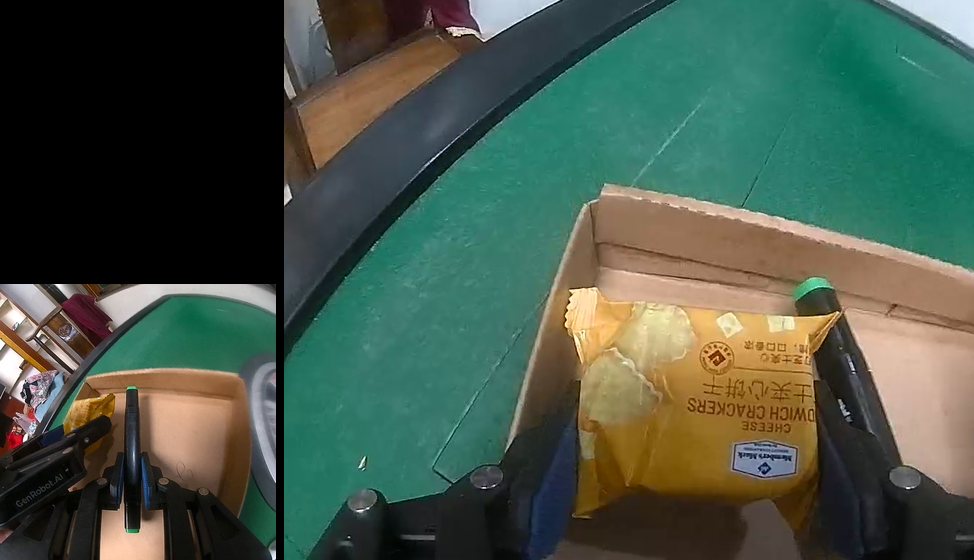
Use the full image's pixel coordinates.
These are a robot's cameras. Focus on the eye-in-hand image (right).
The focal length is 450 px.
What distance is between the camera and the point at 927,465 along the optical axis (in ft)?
0.432

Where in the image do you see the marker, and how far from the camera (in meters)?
[835,350], 0.139 meters

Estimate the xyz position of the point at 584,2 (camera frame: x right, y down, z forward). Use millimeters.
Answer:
(-41, -208, 288)

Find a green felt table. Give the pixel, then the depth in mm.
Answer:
[748, 94], 248 mm

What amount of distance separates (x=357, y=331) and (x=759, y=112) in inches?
9.21

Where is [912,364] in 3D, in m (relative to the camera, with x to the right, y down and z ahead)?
(0.116, 0.036, 0.155)

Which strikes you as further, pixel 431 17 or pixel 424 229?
pixel 431 17

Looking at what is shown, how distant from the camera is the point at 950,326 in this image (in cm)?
16.4

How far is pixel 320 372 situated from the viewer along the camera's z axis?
0.454ft

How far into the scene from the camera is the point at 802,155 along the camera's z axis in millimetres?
222

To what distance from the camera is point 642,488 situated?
94 millimetres

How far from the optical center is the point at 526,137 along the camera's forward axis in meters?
0.209

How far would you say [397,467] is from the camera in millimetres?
126

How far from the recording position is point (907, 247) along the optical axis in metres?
0.195

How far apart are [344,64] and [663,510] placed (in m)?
0.899

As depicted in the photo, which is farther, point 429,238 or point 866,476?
point 429,238

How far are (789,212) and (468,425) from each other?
0.165 metres

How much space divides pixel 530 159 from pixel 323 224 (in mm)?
104

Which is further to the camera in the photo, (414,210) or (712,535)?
(414,210)
